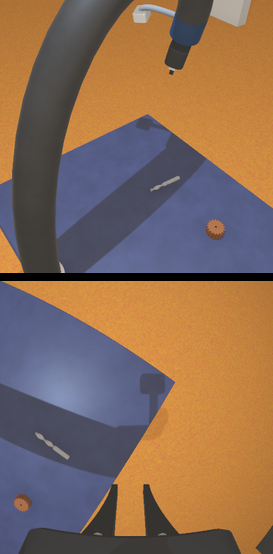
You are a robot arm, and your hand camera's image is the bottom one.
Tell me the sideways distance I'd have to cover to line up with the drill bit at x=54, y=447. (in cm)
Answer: 17.6 centimeters to the left
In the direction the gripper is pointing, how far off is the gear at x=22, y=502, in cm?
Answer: 17.1 centimeters
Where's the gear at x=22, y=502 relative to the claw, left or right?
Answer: left
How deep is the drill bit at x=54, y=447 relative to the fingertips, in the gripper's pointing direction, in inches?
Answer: 9.3 inches
